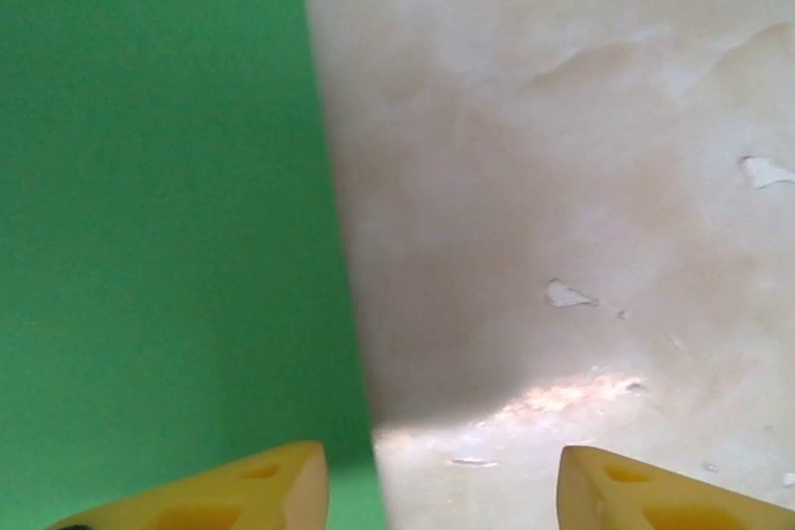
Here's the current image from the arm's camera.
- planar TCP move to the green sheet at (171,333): Left by 5.3 cm and up by 1.2 cm.
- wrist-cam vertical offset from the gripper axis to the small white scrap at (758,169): Up by 3.8 cm.
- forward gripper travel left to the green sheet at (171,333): 2.3 cm.
